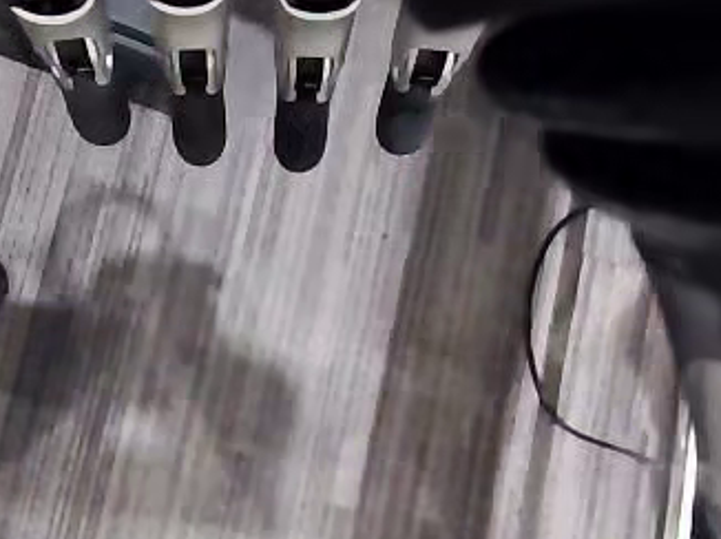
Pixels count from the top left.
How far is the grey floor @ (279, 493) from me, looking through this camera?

Roughly 64.3 cm.

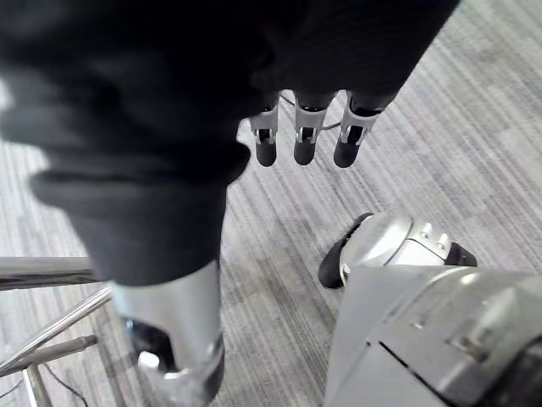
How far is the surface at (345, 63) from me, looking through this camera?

Roughly 6.8 cm.

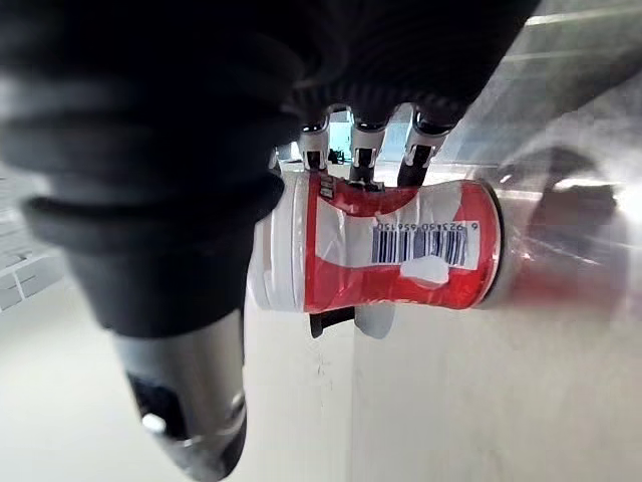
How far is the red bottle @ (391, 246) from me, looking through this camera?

Roughly 13.9 cm.

